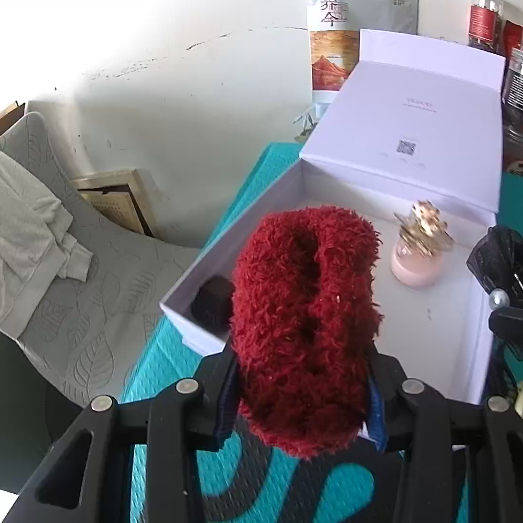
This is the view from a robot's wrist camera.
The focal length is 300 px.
> gripper aperture needed for the fluffy dark-red scrunchie (cm)? Round it. Format: JSON
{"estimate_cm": 5}
> How much is the distance from the gold clip located at (420, 248) to the open white box located at (480, 339) (cm)? Round it. Format: JSON
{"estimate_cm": 10}
